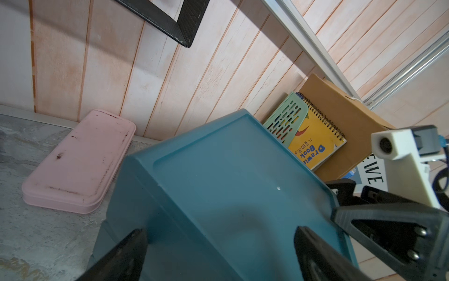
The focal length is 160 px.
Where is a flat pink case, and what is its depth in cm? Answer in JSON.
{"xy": [80, 160], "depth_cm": 25.2}
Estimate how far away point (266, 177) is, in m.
0.153
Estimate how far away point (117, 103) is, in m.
0.350
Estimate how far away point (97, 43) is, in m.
0.277
